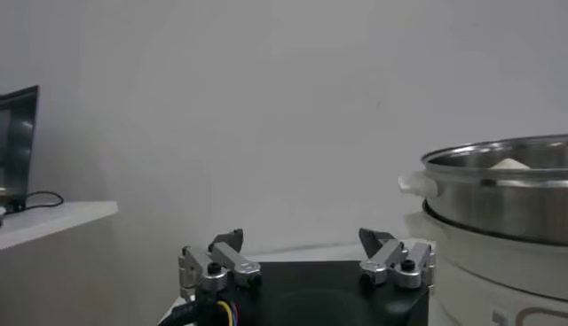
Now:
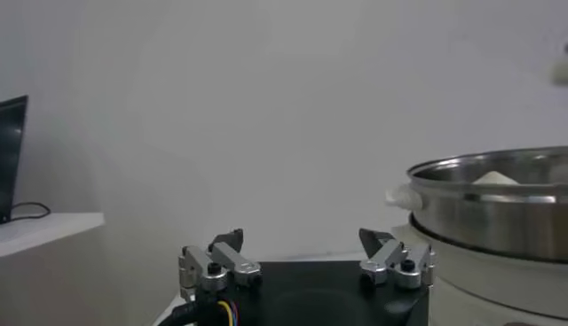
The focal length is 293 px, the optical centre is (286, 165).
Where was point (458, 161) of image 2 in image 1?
[474, 149]
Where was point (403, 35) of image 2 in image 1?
[414, 22]
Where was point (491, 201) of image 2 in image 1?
[508, 186]
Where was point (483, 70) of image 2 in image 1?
[496, 57]
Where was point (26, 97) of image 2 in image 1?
[37, 88]
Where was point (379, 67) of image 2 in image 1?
[389, 55]
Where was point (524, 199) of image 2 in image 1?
[541, 184]
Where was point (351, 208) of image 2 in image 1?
[361, 198]
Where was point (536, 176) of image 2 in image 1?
[553, 162]
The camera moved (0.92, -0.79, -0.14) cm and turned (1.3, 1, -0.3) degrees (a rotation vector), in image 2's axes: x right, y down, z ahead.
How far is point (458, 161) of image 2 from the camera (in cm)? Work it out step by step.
In image 1: (474, 149)
Lens distortion: small
Without the rotation = (474, 149) rotated by (-1.3, -1, 0.3) degrees = (467, 157)
Parallax in x = 467 - 458 = 9 px, too small to triangulate
Depth ≈ 48.0 cm
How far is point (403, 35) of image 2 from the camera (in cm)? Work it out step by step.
In image 1: (414, 22)
Lens distortion: small
Without the rotation = (414, 22) rotated by (-1.3, -1, 0.3) degrees = (407, 32)
Parallax in x = 407 - 403 = 4 px, too small to triangulate
Depth ≈ 63.3 cm
